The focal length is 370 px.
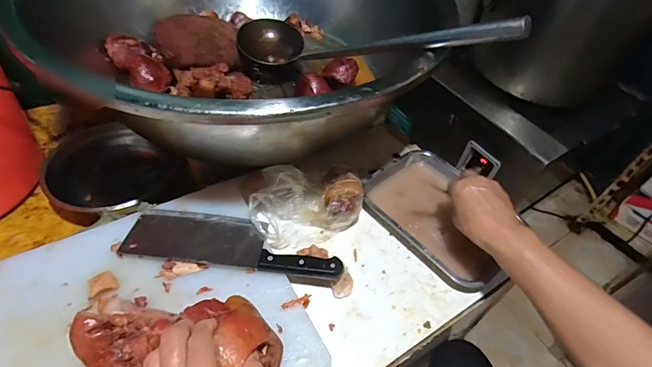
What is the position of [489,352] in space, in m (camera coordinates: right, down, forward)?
(0.523, 0.539, 1.159)

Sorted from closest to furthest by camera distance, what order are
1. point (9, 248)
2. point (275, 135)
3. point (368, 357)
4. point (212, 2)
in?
point (368, 357), point (275, 135), point (9, 248), point (212, 2)

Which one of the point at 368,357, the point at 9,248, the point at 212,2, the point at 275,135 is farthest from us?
the point at 212,2

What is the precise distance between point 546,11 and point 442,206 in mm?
963

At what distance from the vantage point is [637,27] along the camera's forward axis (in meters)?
1.117

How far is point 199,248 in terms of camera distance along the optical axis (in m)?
0.497

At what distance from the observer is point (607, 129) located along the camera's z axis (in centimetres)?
144.9

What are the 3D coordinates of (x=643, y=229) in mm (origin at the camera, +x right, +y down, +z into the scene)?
(1131, 163, 1286)

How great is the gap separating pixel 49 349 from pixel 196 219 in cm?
21.6

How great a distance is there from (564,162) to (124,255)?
6.012 ft

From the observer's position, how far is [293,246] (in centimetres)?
54.1

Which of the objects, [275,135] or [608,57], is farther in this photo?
[608,57]

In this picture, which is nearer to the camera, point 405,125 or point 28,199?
point 28,199

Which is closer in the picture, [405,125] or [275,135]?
[275,135]

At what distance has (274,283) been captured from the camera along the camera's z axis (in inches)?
18.73

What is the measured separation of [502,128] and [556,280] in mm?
850

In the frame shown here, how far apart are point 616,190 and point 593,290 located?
1.202 m

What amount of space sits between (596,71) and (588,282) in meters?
1.271

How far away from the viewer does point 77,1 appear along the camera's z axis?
628 mm

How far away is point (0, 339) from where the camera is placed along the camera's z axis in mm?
417

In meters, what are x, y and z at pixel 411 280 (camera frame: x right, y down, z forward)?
(0.122, 0.138, 0.520)

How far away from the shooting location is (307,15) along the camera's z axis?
3.002ft

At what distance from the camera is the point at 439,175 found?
0.648m
